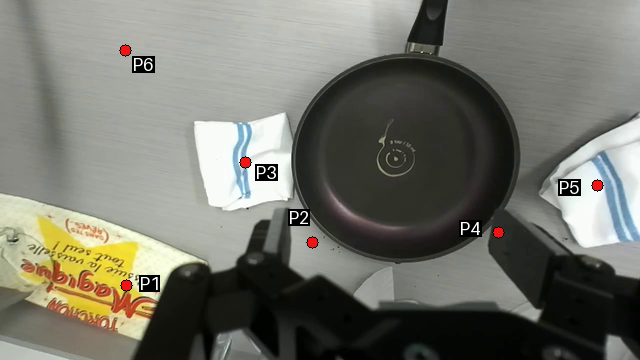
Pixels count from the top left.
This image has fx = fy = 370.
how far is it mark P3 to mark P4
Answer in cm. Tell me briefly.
Just about 50.1 cm.
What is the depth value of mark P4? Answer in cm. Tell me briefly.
It's 15.6 cm away.
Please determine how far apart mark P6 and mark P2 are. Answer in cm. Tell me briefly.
Around 45.7 cm, point to point.
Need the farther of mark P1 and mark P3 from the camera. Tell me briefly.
I think mark P1.
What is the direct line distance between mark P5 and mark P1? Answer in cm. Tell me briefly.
They're about 87.4 cm apart.
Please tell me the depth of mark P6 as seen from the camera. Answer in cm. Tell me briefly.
60.8 cm from the camera.
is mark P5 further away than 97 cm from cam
no
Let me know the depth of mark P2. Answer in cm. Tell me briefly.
About 68.1 cm from the camera.
